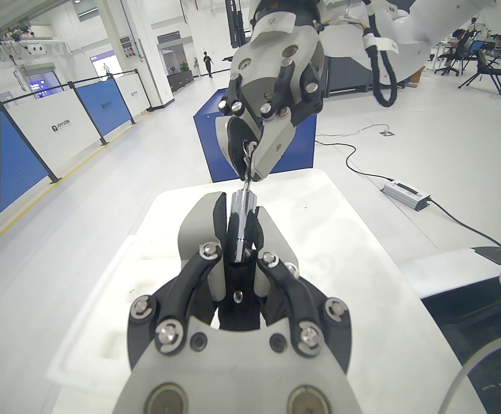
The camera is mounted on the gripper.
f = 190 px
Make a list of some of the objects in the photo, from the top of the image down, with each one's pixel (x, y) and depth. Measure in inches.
1. white partition panel: [130, 86]; 181.0 in
2. blue partition panel: [103, 101]; 148.3 in
3. white partition panel: [58, 127]; 111.0 in
4. blue partition panel: [299, 155]; 26.9 in
5. silver power adapter: [415, 198]; 46.3 in
6. white plastic tray: [92, 357]; 10.6 in

